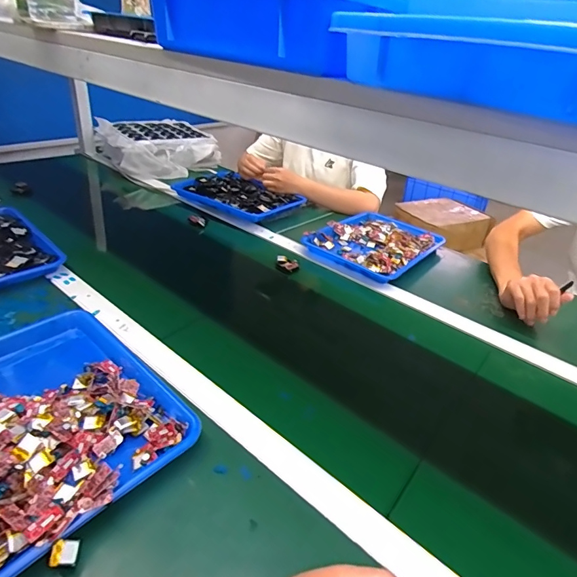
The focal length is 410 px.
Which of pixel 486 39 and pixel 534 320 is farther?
pixel 534 320

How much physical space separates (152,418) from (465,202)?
2.575 m

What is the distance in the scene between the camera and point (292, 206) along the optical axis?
1095mm

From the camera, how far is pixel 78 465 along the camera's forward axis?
0.470 m

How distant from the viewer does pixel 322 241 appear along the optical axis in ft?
3.158

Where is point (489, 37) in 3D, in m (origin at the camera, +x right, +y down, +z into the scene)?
(0.105, -0.132, 0.200)

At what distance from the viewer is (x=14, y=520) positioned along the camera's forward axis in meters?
0.403

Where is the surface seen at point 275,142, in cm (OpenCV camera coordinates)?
(-4.3, -48.8, 133.2)

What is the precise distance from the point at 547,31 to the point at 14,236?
3.139ft

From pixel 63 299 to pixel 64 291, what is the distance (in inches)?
1.76

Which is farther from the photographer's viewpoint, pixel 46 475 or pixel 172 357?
pixel 172 357

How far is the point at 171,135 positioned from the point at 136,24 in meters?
0.875

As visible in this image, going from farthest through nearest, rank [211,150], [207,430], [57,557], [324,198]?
[211,150] → [324,198] → [207,430] → [57,557]

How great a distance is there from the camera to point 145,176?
49.89 inches

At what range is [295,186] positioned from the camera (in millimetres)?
1135

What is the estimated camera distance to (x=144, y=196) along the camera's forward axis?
127.7 cm

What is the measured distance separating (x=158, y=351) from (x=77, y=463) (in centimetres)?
20.2

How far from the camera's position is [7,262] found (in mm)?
766

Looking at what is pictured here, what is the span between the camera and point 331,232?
3.235ft

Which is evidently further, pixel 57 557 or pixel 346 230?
pixel 346 230

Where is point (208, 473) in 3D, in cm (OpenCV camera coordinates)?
(-8.7, 20.2, 47.6)

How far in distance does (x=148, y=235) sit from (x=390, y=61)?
164.7 cm

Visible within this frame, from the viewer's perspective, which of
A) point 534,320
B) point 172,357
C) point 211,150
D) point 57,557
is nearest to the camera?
point 57,557
